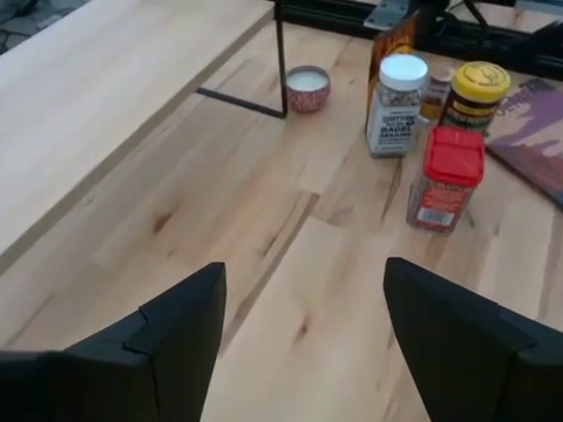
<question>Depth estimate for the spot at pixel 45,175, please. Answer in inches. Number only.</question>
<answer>9.9</answer>
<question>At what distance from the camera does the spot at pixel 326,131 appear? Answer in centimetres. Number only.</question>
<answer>47.6</answer>
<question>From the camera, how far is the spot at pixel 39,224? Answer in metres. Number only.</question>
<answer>0.230</answer>
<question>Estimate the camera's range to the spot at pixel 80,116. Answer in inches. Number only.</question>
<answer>11.3</answer>
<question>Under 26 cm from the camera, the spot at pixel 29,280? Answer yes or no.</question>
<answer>No</answer>
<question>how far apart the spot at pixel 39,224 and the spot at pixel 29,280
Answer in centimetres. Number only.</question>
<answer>18.1</answer>
